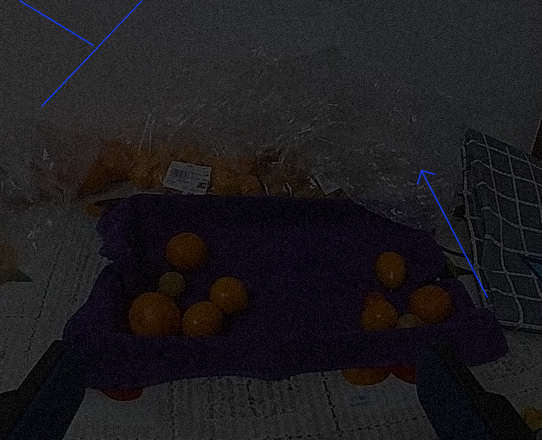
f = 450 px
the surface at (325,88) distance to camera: 22.1 in
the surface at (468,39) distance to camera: 24.6 in
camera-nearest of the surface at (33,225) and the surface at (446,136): The surface at (33,225)
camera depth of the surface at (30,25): 20.1 in
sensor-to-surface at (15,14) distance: 19.6 in
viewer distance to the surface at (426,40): 24.4 in
